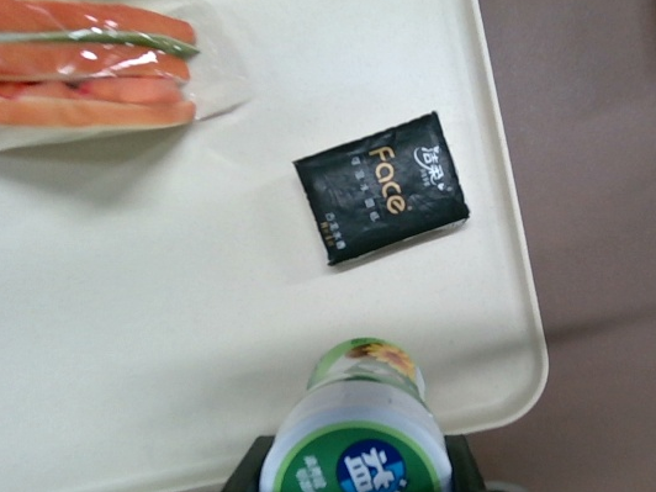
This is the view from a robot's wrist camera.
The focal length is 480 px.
What's the actual width across the black packet at x=379, y=189? Approximately 2.8 inches
Who is nearer to the camera, the black packet at x=379, y=189 or the gum at x=353, y=487? The gum
